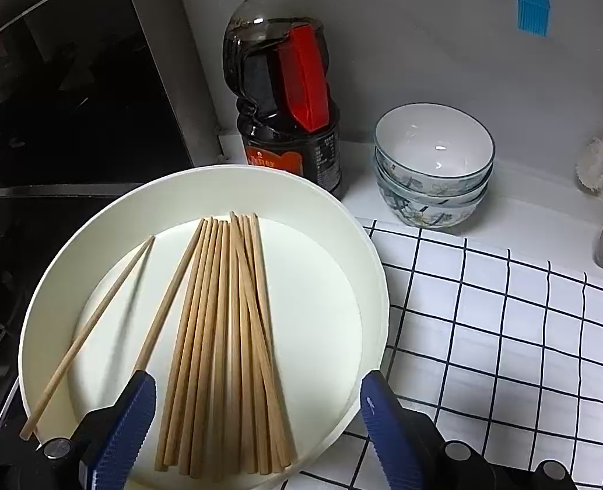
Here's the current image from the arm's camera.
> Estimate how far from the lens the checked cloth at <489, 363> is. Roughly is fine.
26 centimetres
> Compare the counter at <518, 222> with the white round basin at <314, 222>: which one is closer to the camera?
The white round basin
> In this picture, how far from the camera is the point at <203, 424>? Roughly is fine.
22 centimetres
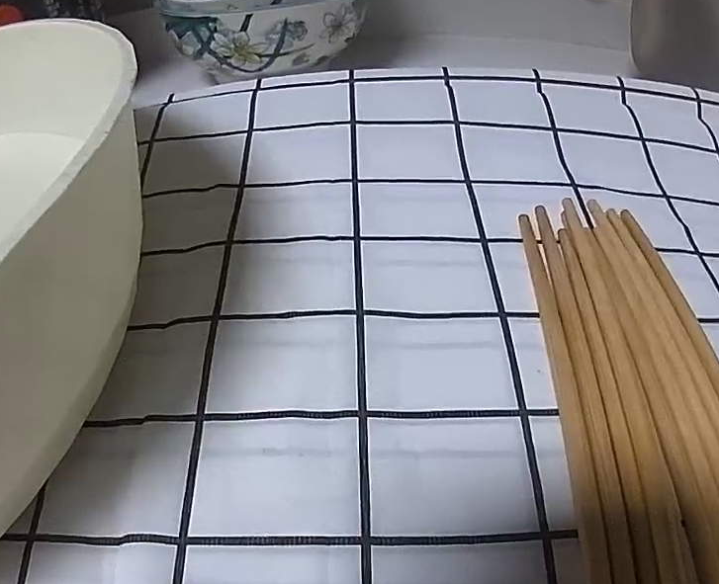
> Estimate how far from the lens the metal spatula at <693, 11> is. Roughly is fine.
30 centimetres
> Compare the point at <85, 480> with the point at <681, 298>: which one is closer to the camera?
The point at <85, 480>
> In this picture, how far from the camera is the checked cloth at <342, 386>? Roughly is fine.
18 centimetres
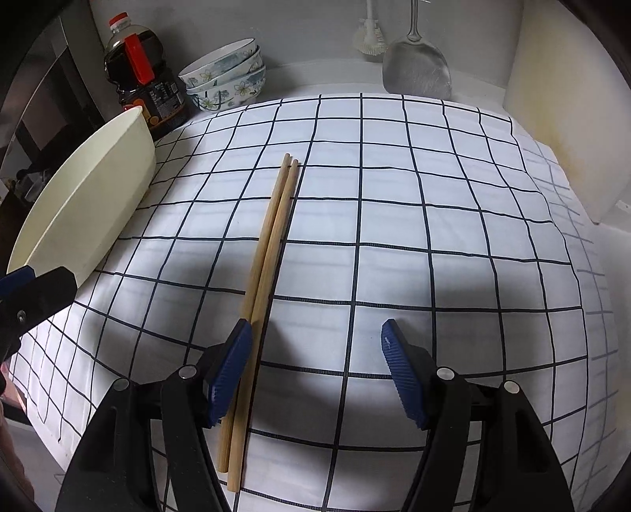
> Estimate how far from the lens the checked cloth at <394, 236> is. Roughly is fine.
15 centimetres
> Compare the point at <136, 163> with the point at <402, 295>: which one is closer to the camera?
The point at <402, 295>
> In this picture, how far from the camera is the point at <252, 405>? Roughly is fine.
11 centimetres
